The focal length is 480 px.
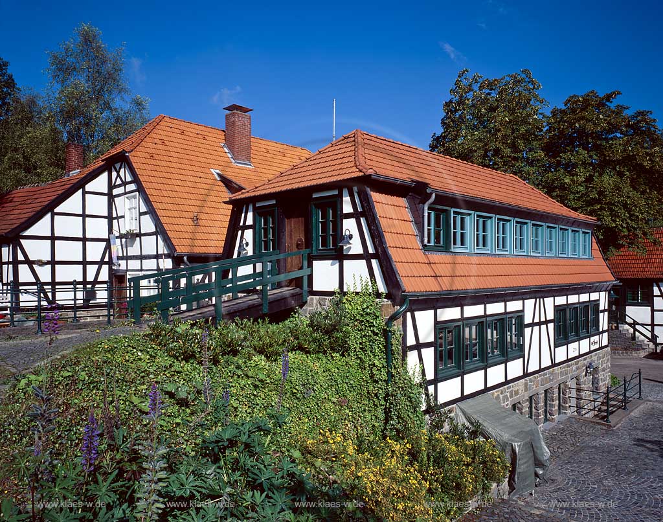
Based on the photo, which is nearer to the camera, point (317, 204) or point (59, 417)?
point (59, 417)

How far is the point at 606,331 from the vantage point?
65.3 feet

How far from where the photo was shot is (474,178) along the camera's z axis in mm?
15609

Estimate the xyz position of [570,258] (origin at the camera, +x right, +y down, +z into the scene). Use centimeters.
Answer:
(903, -11, 1819)

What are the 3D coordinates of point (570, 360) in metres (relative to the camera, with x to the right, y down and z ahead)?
(8.37, 3.48, 16.89)

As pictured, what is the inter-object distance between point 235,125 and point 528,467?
17121 millimetres

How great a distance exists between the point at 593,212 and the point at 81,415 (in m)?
23.6

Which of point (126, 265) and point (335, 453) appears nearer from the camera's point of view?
point (335, 453)

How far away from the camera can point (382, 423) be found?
972 centimetres

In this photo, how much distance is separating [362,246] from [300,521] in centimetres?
634

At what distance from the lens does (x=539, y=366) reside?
14.9 meters

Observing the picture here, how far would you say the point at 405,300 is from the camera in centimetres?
986

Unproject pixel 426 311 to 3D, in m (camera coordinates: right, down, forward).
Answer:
(2.12, 1.14, 10.77)

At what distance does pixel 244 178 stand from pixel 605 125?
18.2 meters

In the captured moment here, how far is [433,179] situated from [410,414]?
20.5 feet

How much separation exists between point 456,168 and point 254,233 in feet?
22.6

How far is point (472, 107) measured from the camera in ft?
89.9

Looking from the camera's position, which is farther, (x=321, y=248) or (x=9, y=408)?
(x=321, y=248)

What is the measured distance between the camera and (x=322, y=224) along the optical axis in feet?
38.3

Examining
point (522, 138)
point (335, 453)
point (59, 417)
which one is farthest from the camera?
point (522, 138)

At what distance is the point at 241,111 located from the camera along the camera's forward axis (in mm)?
21516

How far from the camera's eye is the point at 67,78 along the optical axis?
28750 mm

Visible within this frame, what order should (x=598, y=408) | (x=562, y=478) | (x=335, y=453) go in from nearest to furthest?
(x=335, y=453) < (x=562, y=478) < (x=598, y=408)
